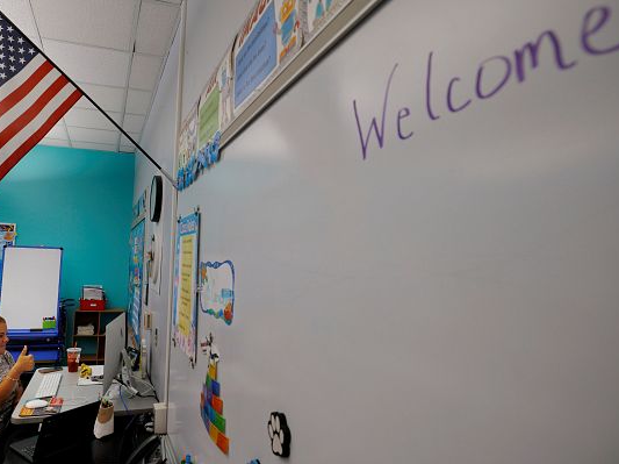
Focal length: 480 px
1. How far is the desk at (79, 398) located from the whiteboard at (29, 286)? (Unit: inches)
As the crow flies, the desk at (79, 398) to the whiteboard at (29, 286) is 89 inches.
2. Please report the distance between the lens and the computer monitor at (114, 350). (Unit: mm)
In this image, the depth of the computer monitor at (114, 350) is roughly 2527 millimetres.
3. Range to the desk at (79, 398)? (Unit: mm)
The desk at (79, 398) appears at a camera distance of 2678 millimetres.
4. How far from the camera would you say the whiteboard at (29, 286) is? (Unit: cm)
The estimated depth of the whiteboard at (29, 286) from the camera is 453 centimetres.
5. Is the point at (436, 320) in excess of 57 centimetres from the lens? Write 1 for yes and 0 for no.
1
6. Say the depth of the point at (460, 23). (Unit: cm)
Looking through the camera, the point at (460, 23) is about 83 centimetres away.
